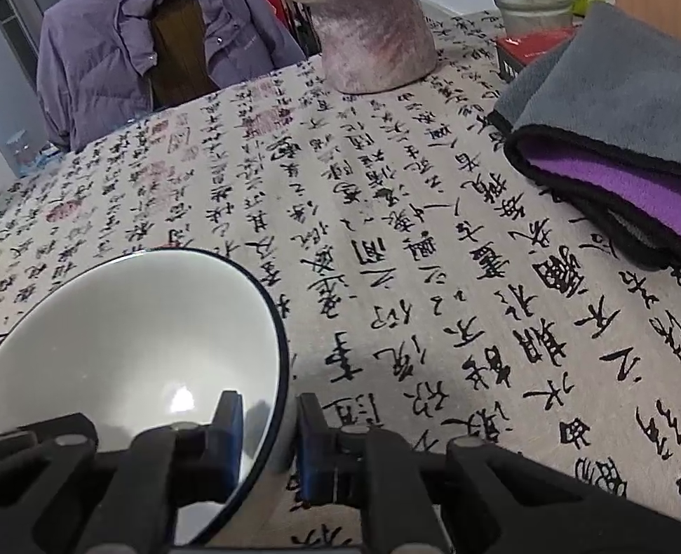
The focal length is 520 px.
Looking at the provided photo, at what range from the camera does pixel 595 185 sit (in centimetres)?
24.0

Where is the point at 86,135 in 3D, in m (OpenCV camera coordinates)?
(-0.569, -0.328, 1.057)

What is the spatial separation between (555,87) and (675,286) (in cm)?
12.9

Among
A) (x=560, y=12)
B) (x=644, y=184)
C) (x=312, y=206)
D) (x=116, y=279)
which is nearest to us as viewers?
(x=116, y=279)

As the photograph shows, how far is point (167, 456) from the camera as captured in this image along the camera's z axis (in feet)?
0.27

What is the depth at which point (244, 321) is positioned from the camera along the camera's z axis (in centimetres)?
14.9

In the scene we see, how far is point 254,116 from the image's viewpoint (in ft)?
1.64

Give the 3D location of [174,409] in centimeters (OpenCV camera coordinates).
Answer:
(-5.6, 4.6, 17.0)

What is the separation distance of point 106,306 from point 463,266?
0.18 metres

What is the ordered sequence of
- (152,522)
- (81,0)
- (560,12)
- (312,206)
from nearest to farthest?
(152,522) → (312,206) → (560,12) → (81,0)

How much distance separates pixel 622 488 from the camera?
0.17 meters

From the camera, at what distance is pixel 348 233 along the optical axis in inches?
12.35

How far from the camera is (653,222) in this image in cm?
21.8

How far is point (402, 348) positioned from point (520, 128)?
5.45 inches

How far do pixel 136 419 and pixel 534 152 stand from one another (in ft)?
0.80

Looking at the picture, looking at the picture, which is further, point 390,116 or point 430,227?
point 390,116

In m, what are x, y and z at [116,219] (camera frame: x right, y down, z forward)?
(-0.190, -0.050, 0.416)

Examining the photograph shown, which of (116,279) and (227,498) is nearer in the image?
(227,498)

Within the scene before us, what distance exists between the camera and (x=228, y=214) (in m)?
0.37

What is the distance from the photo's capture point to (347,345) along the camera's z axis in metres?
0.25

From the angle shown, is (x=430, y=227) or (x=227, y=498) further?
(x=430, y=227)

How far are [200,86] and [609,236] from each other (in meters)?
1.03

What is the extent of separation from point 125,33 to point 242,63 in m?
0.28
